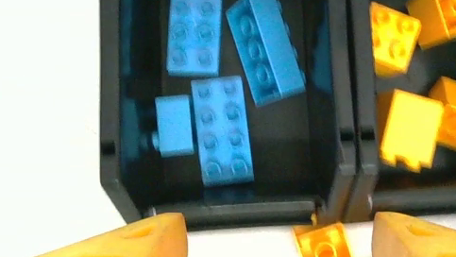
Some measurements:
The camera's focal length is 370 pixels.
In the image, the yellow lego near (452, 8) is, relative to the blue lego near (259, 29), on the right.
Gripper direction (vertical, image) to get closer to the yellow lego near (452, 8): up.
